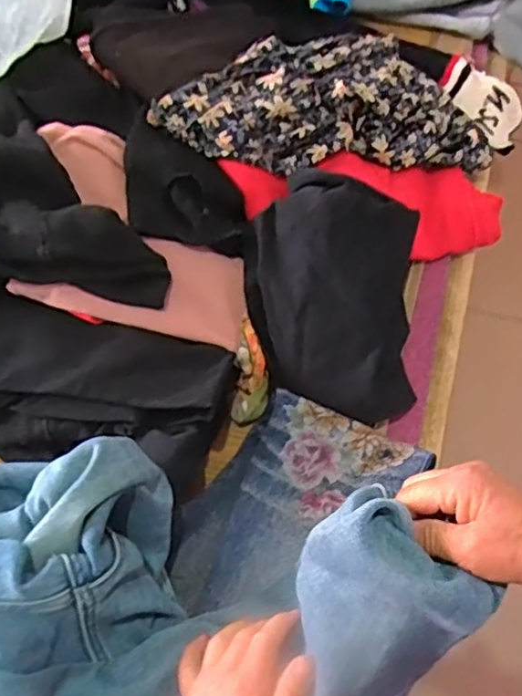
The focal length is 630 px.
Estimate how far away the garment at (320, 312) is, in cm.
63.6
